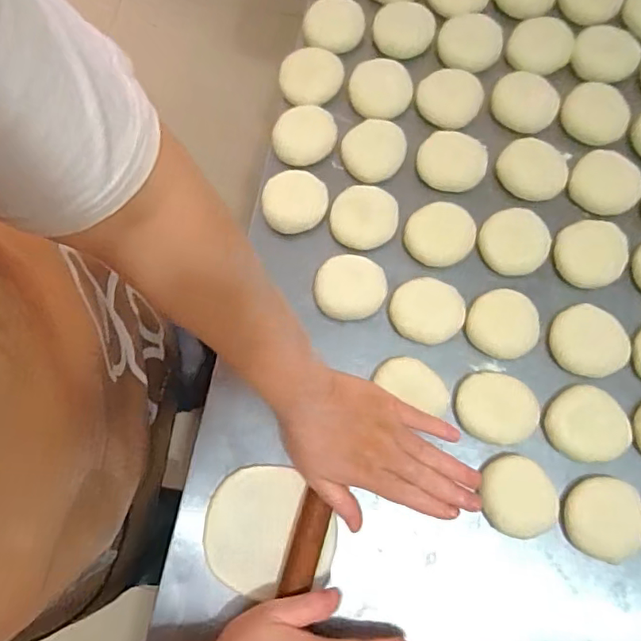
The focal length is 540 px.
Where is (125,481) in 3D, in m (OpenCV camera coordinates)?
(-0.158, 0.131, 0.439)

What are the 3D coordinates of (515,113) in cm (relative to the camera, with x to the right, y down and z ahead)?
(20.9, -22.2, 57.9)

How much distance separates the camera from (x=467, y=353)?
1.710 ft

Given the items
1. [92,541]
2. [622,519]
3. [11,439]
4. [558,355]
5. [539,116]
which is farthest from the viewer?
[539,116]

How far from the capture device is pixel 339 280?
525mm

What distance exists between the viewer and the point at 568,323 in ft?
1.693

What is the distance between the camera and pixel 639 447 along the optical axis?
0.501m

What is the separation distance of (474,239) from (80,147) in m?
0.404

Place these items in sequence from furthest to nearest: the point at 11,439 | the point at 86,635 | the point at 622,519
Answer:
the point at 86,635 > the point at 622,519 > the point at 11,439

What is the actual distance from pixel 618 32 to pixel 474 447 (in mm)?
490

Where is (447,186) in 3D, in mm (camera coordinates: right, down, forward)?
(132, -140, 562)

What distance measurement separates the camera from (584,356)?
50.7 cm

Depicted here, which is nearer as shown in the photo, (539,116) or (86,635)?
(539,116)

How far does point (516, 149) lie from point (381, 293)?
209mm

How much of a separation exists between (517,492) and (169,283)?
34.5 cm

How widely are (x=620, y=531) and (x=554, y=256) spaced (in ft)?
0.841

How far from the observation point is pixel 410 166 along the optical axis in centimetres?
57.1

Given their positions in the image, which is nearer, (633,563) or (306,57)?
(633,563)

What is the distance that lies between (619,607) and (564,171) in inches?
16.22

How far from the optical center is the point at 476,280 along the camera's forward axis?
1.798 ft

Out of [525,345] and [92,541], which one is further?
[525,345]

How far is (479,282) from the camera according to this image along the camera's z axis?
0.549 meters

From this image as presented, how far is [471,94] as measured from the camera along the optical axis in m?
0.577
